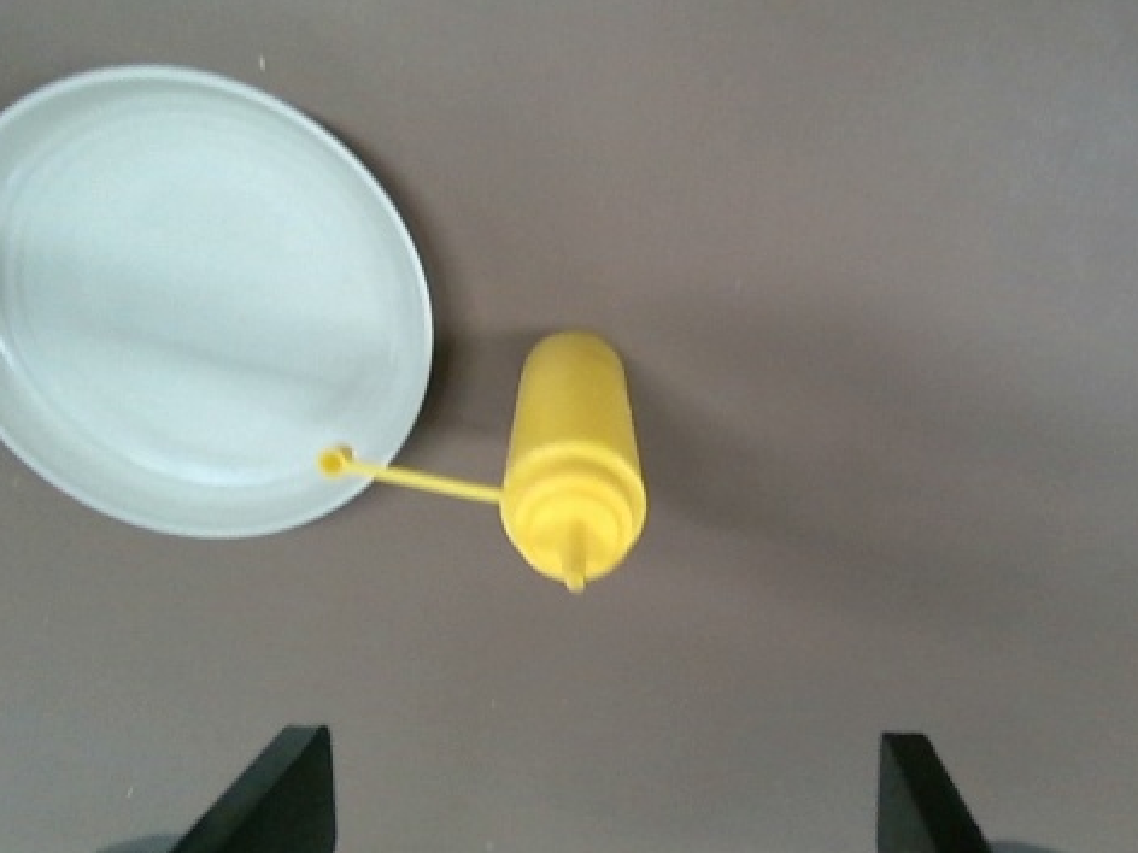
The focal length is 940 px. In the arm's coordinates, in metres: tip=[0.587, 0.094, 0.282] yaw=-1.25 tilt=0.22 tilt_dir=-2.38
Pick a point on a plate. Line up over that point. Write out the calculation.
Plate: pixel (179, 290)
Spot straight below the gripper: (593, 455)
Gap right in the image ≈ -0.175 m
Gap up in the image ≈ 0.036 m
Image right, in the arm's axes = (cos(yaw), sin(yaw)) = (cos(-1.25), sin(-1.25)) = (0.315, -0.949)
Image up, in the arm's axes = (-sin(yaw), cos(yaw)) = (0.949, 0.315)
Move = gap right × image right + gap up × image up = -0.175 × (0.315, -0.949) + 0.036 × (0.949, 0.315) = (-0.021, 0.177) m
New position = tip + move = (0.587, 0.094) + (-0.021, 0.177) = (0.566, 0.271) m
Length of the move = √((-0.021)² + 0.177²) = 0.178 m
Lined up to begin with (within 0.02 m)? 0.178 ≥ 0.02, so no
